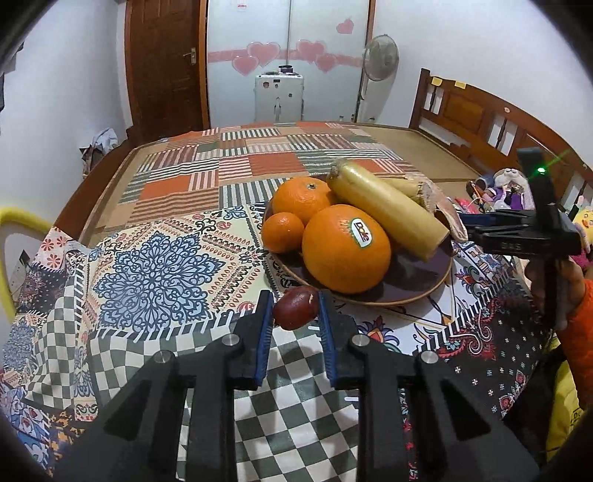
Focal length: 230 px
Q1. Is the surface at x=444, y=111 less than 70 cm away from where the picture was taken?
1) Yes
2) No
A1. 2

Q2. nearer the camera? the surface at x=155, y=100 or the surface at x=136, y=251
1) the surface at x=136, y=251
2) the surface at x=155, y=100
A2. 1

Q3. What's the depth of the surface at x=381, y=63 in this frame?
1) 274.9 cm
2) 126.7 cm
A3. 2

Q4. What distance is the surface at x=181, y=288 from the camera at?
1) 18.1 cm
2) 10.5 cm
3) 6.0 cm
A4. 1

